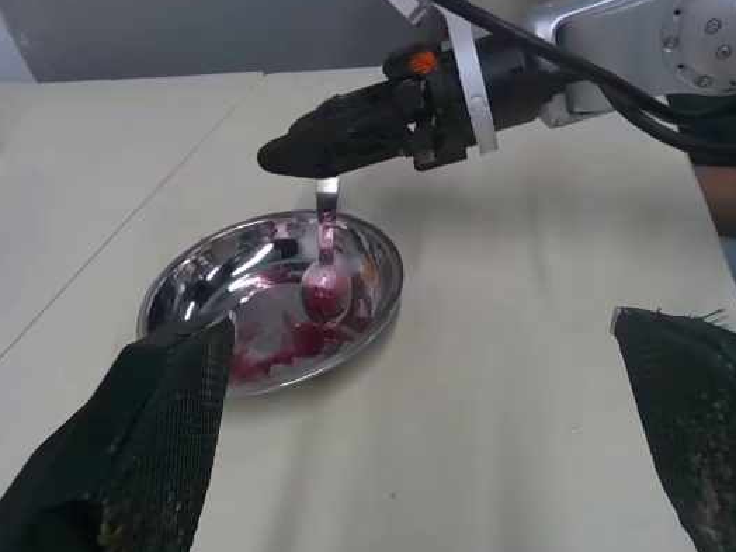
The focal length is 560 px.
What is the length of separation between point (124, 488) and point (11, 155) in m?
0.589

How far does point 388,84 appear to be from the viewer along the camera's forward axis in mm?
276

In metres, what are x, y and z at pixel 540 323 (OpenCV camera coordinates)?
(0.086, 0.024, 0.276)

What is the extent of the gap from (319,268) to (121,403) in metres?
0.245

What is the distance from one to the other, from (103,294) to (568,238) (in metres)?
0.284

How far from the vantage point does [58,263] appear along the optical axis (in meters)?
0.383

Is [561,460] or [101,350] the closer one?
[561,460]

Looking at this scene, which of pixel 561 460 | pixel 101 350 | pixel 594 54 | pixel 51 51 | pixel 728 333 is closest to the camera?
pixel 728 333

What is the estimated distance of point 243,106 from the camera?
0.552m

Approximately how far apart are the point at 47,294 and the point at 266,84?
1.077 feet

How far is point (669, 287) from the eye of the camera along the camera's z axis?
284 mm

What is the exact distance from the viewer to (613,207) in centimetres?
34.2

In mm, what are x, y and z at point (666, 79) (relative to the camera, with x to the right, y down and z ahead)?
(134, -88, 245)

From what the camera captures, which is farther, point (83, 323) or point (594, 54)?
point (83, 323)

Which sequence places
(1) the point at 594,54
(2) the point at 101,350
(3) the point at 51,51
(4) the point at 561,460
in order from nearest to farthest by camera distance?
(4) the point at 561,460
(1) the point at 594,54
(2) the point at 101,350
(3) the point at 51,51

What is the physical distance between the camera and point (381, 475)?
0.226 meters

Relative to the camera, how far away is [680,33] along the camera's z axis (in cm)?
23.3

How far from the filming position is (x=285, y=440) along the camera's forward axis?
246mm

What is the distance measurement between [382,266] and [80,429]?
24.1cm

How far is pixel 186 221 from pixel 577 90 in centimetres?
27.2

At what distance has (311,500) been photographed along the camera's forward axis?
0.222 meters

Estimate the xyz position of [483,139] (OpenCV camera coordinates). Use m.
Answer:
(0.056, -0.066, 0.271)

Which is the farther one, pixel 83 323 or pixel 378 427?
pixel 83 323
